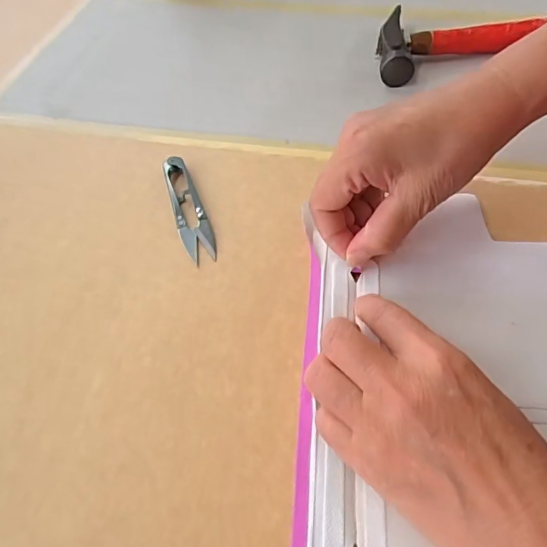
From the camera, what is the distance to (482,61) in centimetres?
41.3

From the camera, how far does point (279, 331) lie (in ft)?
0.936

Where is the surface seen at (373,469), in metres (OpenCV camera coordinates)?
(0.046, 0.089, 0.208)

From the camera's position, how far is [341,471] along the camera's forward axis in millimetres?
234

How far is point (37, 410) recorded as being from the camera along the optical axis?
270 mm

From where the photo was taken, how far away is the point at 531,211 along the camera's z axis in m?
0.314

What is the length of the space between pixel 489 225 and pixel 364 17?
292 millimetres

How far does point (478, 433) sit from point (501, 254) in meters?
0.148

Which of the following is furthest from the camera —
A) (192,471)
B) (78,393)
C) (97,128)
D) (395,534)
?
(97,128)

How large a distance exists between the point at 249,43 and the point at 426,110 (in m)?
0.288

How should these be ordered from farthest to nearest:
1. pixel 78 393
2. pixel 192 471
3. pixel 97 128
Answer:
pixel 97 128 → pixel 78 393 → pixel 192 471

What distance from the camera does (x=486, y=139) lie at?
245mm

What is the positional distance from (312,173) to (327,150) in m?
0.029

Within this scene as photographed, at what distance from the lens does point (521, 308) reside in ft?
0.899

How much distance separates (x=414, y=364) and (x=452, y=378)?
0.017m

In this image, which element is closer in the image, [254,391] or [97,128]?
[254,391]

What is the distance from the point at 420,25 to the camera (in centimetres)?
47.3

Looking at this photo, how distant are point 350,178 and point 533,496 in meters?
0.172

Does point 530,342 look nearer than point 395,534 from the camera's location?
No

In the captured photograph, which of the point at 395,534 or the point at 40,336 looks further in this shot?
the point at 40,336

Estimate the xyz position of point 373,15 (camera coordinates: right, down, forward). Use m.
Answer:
(0.105, -0.269, 0.477)

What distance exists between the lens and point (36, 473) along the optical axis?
0.821 ft

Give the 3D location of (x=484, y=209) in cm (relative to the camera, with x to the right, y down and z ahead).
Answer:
(14.6, -4.4, 31.6)
